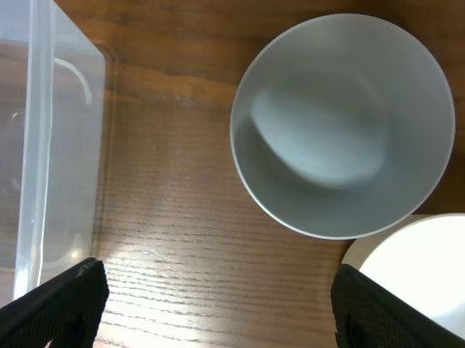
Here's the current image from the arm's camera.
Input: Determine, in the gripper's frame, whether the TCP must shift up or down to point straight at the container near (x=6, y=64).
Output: up
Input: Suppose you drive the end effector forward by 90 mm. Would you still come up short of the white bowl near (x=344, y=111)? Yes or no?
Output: yes
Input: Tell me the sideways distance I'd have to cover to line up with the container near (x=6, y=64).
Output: left 14.3 cm
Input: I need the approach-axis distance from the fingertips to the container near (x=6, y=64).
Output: about 15.1 cm
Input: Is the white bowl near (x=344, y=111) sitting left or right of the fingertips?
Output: right
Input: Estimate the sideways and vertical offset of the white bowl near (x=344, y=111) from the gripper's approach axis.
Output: right 8.7 cm and up 2.1 cm
